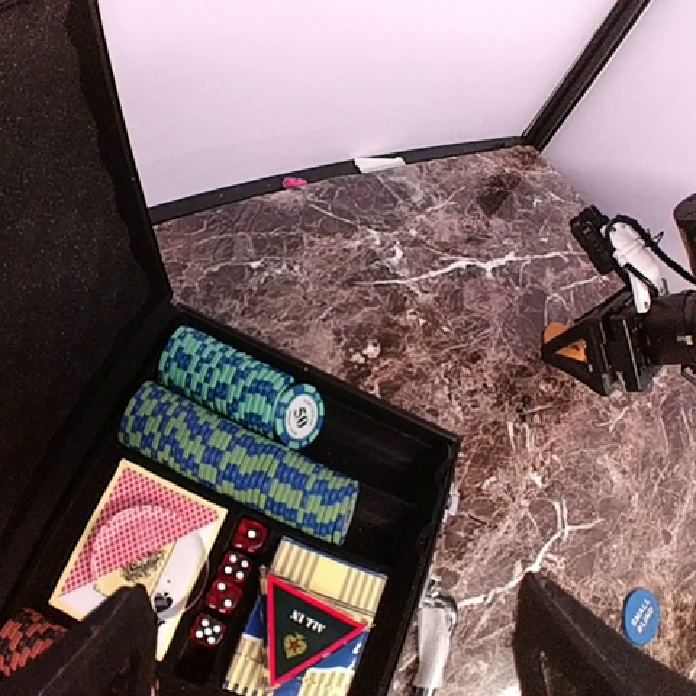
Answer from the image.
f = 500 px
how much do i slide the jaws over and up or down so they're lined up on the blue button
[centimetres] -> 26.1 centimetres to the right / 23.9 centimetres down
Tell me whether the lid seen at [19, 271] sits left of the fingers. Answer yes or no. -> Yes
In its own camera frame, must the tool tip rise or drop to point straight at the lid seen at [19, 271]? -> Up
